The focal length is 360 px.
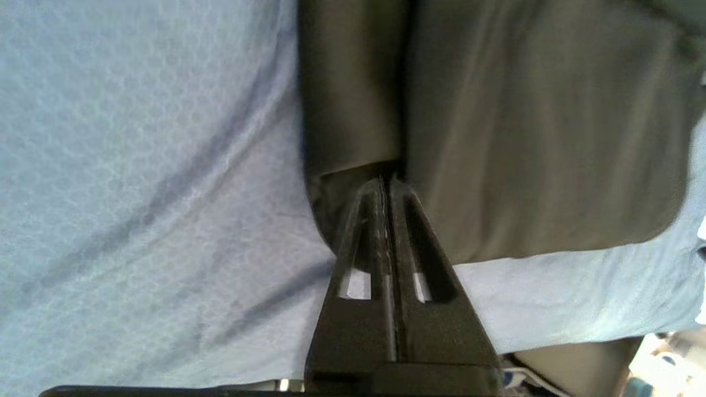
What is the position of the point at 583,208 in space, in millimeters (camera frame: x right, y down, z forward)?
(203, 4, 314)

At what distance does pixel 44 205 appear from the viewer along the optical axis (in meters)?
0.158

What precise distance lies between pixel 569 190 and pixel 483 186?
94mm

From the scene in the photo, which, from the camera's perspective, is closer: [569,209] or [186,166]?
[186,166]

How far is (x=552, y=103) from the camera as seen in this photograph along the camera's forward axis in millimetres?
266

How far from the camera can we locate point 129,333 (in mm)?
198

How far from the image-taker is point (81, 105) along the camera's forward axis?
0.155 meters

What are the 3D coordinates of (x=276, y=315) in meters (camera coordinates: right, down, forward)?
(-0.054, 0.078, 0.249)

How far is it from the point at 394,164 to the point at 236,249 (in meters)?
0.107

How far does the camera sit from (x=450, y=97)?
0.190 metres

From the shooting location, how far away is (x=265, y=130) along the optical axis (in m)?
0.205

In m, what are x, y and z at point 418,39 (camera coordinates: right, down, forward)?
(0.034, -0.087, 0.190)

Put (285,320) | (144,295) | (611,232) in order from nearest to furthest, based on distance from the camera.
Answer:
(144,295), (285,320), (611,232)

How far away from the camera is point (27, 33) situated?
0.141 m

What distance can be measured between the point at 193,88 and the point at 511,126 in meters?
0.203

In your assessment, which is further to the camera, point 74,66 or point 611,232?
point 611,232

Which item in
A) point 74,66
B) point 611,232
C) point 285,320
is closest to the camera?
point 74,66

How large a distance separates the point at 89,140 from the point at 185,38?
65 millimetres

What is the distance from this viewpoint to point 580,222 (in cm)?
31.9

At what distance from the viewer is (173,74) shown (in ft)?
0.564

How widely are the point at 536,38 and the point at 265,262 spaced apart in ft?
0.777

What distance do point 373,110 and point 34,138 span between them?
0.502 feet

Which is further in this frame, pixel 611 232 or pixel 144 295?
pixel 611 232
